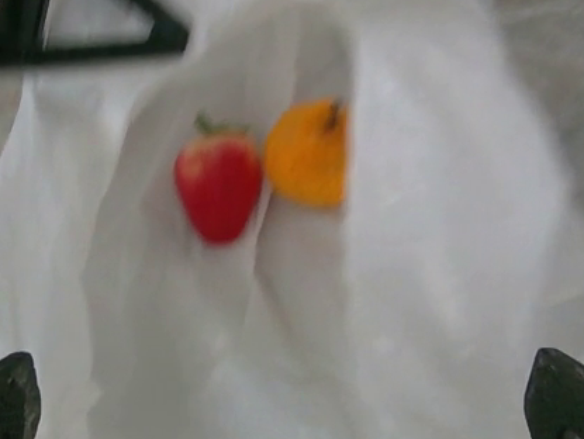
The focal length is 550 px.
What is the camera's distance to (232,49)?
1.495 feet

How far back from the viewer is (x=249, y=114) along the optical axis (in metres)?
0.41

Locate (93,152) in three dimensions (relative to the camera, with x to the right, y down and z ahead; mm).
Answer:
(-82, -28, 224)

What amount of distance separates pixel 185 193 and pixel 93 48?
0.511 feet

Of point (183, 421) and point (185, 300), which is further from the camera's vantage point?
point (185, 300)

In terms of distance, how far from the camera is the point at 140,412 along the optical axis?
33.3 cm

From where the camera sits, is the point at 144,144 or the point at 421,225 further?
the point at 144,144

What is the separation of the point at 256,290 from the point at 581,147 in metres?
0.22

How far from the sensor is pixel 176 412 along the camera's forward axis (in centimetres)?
32.7

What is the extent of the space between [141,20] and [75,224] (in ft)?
0.28

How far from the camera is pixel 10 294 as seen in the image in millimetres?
218

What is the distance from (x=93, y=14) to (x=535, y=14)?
1.037ft

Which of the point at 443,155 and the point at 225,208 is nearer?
the point at 443,155

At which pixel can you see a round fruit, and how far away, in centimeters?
(306, 154), 31.3 centimeters

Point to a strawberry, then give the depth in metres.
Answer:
[218,186], 0.344 metres

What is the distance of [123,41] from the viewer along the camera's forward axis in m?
0.21

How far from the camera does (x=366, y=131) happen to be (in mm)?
183

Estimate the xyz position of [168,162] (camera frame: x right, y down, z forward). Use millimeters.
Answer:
(-95, -44, 417)

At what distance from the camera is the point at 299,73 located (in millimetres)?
422
